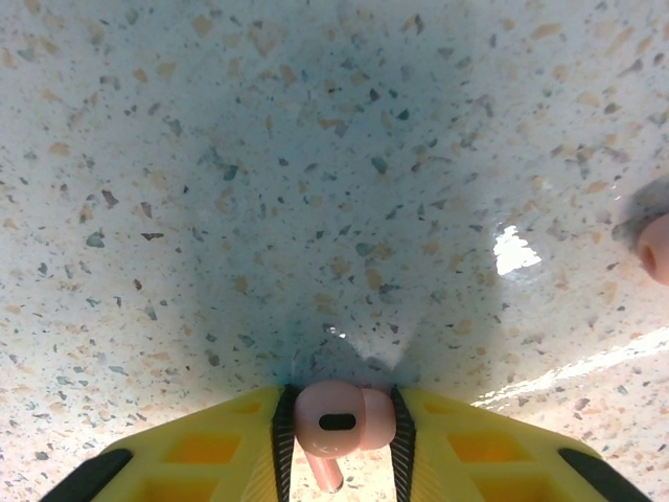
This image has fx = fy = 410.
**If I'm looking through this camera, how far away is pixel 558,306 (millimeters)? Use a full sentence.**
The depth of pixel 558,306 is 78 millimeters.

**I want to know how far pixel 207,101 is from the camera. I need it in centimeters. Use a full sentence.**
Pixel 207,101 sits 6.8 centimeters from the camera.

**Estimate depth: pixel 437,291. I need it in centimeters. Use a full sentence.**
In camera coordinates, pixel 437,291 has a depth of 7.9 centimeters.

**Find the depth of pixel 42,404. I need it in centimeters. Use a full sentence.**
Pixel 42,404 sits 10.0 centimeters from the camera.

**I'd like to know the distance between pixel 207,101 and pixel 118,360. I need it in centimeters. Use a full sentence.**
Measured in 3D, the distance from pixel 207,101 to pixel 118,360 is 6.2 centimeters.

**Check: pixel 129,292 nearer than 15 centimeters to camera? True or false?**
true

